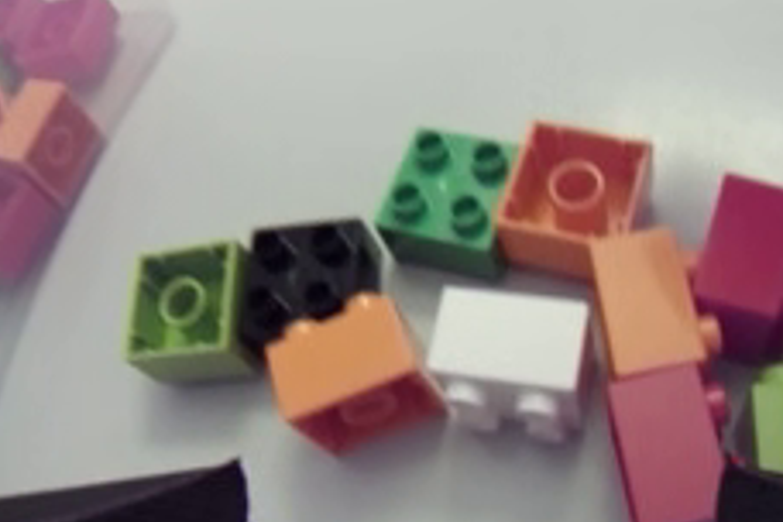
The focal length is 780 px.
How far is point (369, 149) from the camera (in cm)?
23.0
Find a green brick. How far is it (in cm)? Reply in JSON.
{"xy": [430, 221], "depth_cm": 19.2}
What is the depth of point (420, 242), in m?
0.193
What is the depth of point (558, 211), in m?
0.188
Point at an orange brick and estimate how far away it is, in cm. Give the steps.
Pixel: (355, 393)
Opposite edges: (278, 408), (413, 348)
Span in the image = √((413 - 278)² + (408 - 348)²) = 148 px
Actual span ≈ 3.3 cm
Distance from the camera = focal length · actual span / span in the image = 780 · 3.3 / 148 = 17.4 cm
